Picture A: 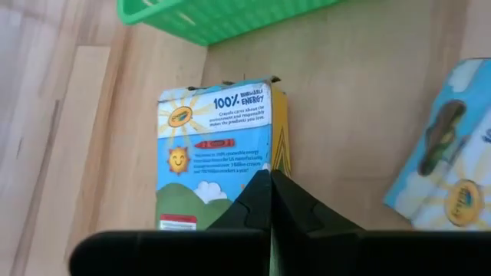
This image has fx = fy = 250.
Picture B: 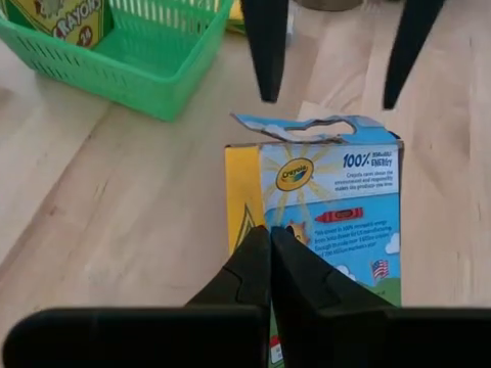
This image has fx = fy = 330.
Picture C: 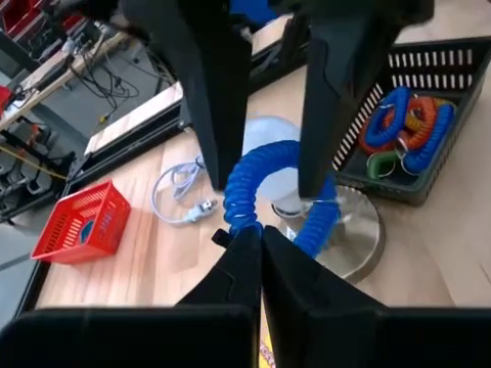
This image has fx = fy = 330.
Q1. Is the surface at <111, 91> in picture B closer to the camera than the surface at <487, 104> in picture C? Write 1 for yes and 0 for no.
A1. 1

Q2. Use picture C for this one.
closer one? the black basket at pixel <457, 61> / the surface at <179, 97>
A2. The black basket at pixel <457, 61>

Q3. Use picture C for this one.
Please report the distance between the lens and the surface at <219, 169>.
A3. Approximately 12.9 cm

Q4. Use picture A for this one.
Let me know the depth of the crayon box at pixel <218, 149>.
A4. Approximately 12.0 cm

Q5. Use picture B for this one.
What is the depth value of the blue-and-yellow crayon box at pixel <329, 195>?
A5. Approximately 12.0 cm

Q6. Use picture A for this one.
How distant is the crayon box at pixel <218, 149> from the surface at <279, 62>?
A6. Approximately 6.7 cm

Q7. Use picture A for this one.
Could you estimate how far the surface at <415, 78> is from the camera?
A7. Approximately 12.1 cm

